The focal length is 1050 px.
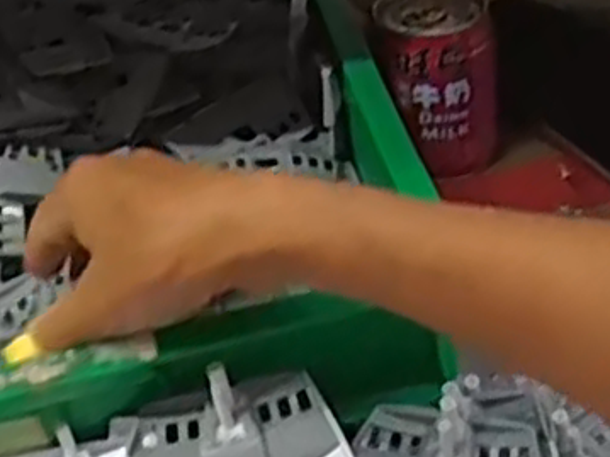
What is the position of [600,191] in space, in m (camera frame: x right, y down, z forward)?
(0.153, -0.019, 0.533)

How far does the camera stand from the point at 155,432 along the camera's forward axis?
0.405 meters

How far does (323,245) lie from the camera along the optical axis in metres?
0.312

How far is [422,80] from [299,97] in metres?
0.078

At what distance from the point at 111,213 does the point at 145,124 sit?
0.199 meters

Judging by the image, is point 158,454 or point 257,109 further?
point 257,109

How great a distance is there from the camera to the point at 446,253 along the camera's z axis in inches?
11.65

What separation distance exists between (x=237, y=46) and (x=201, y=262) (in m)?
0.285

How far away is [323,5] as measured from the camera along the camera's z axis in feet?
1.872

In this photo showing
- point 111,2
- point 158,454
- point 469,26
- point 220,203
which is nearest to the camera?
point 220,203

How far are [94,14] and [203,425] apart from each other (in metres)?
0.277

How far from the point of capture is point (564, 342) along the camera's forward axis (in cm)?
29.4

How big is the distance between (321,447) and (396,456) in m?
0.044

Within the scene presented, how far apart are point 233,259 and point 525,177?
0.904ft

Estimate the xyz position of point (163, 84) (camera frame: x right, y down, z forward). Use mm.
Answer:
(-76, -78, 568)

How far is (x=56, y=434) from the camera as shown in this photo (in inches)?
16.00

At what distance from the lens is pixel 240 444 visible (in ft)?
1.295

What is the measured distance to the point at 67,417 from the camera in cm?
41.9

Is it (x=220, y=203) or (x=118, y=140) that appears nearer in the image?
(x=220, y=203)

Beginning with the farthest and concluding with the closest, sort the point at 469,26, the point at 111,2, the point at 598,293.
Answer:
the point at 111,2, the point at 469,26, the point at 598,293

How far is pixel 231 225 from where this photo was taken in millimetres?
324

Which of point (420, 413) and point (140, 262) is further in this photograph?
point (420, 413)

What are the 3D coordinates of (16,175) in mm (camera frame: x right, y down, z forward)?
(-138, -26, 515)
